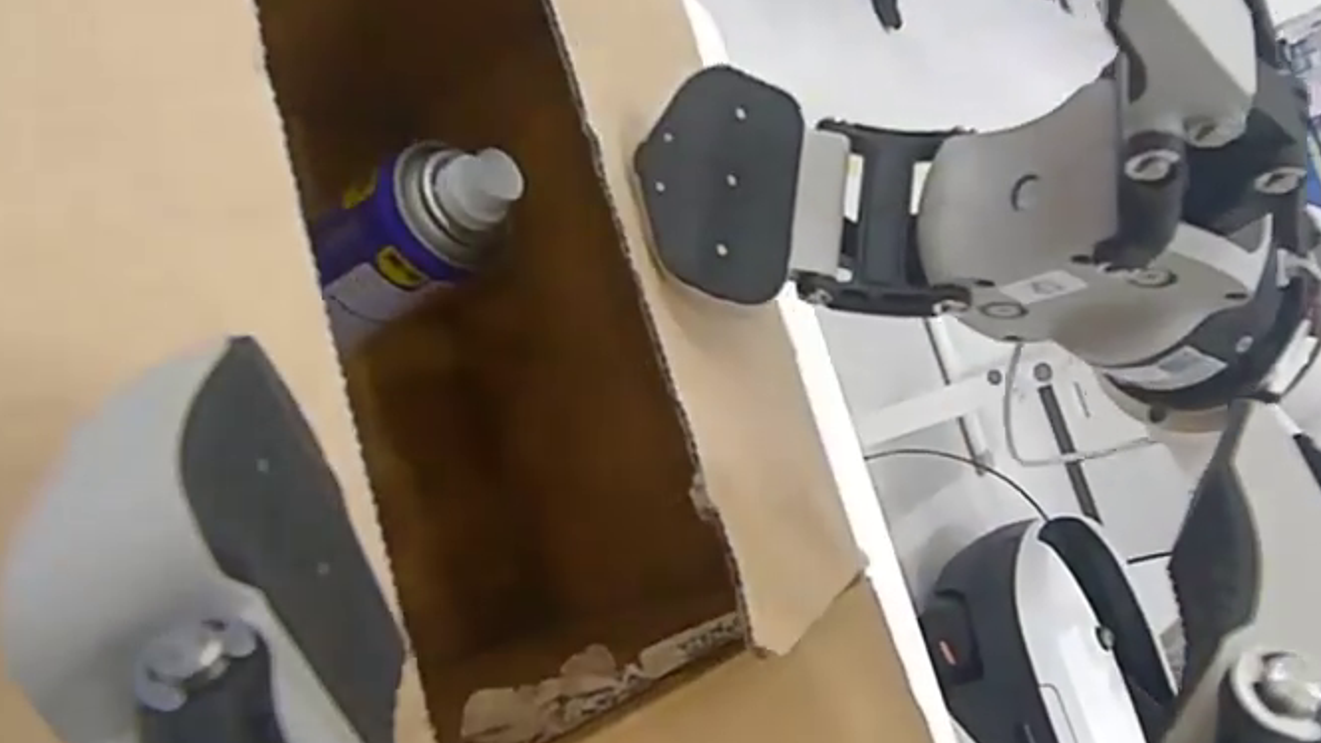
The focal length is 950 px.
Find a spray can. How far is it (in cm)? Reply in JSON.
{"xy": [422, 229], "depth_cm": 27.0}
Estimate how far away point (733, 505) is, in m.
0.248
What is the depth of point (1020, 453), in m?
2.716
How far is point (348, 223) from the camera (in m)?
0.279
